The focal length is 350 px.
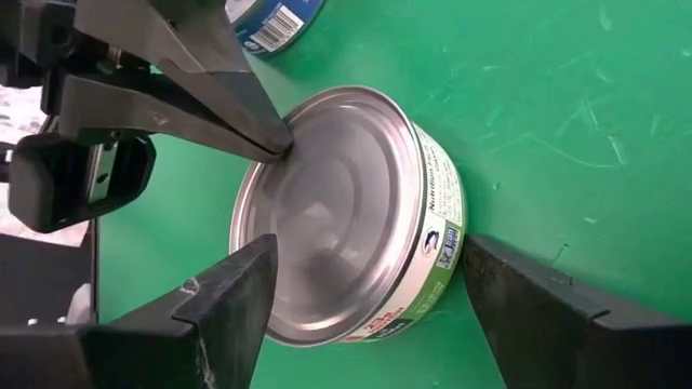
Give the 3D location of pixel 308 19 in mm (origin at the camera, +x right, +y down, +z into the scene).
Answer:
(-20, -96, 195)

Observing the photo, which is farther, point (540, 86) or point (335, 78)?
point (335, 78)

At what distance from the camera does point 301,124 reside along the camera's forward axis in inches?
5.49

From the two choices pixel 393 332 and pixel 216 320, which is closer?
pixel 216 320

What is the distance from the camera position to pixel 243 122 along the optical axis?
0.143m

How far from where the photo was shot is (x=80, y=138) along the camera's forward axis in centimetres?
14.1

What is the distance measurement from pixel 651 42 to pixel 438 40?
6.8cm

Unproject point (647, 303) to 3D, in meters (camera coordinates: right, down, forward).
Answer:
(0.071, 0.026, 0.082)

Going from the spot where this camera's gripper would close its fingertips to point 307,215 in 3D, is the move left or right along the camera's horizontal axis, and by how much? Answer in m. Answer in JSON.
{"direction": "left", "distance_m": 0.023}

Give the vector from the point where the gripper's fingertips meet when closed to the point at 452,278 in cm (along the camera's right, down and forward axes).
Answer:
(2.4, 0.9, 0.3)

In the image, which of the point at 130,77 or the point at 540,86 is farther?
the point at 130,77

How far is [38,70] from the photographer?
0.433ft

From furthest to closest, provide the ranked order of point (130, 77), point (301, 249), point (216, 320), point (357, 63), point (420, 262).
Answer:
point (357, 63), point (130, 77), point (301, 249), point (420, 262), point (216, 320)

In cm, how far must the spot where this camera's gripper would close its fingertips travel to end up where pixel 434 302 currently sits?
2.3

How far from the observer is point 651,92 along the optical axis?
91mm

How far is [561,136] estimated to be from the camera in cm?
10.2

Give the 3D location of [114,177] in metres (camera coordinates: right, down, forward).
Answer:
(-0.116, -0.007, 0.176)

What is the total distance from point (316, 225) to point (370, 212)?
0.022 m

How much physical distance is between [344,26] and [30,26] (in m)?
0.127

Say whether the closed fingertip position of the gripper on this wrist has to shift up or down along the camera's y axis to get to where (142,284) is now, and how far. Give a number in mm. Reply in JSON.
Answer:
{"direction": "down", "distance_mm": 49}

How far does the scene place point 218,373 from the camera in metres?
0.064

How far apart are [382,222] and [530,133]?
0.179 ft

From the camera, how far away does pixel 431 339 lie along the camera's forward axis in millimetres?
111

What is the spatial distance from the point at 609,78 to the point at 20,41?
7.39 inches

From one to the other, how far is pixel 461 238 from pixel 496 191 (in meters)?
0.019

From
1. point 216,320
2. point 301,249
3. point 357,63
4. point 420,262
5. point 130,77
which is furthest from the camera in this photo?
point 357,63

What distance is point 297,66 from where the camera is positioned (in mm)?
198
